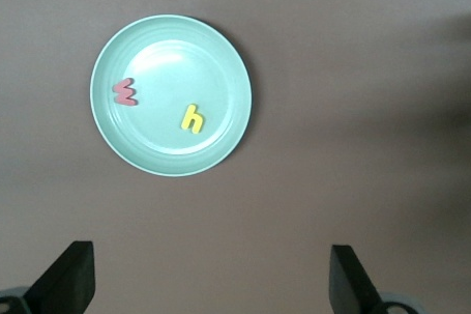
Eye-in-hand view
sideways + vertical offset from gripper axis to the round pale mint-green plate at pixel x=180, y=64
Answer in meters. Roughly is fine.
You'd move 0.06 meters to the left and 0.09 meters up.
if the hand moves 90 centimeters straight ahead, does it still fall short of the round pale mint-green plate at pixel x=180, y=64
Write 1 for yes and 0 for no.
0
